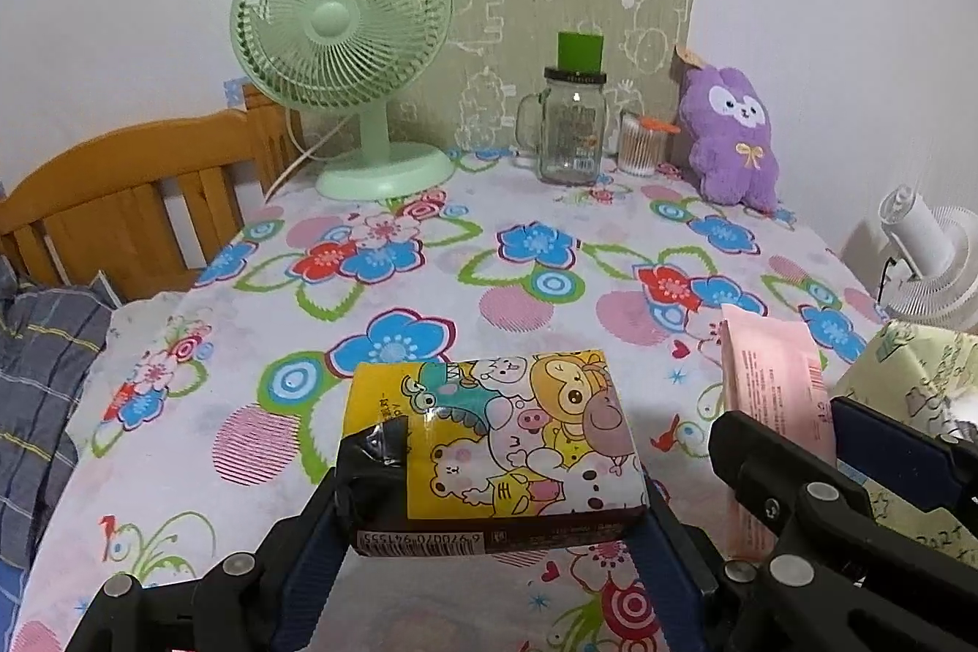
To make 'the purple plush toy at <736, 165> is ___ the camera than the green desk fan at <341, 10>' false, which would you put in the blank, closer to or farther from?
closer to
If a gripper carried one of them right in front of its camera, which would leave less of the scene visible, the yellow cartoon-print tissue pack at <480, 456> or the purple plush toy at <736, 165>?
the purple plush toy
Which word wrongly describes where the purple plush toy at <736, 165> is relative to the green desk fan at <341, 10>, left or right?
left
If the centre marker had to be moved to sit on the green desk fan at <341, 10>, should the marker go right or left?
left
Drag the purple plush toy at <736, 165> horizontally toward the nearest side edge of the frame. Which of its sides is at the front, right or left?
right
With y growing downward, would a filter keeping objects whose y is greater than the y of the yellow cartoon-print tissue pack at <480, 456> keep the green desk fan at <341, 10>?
no
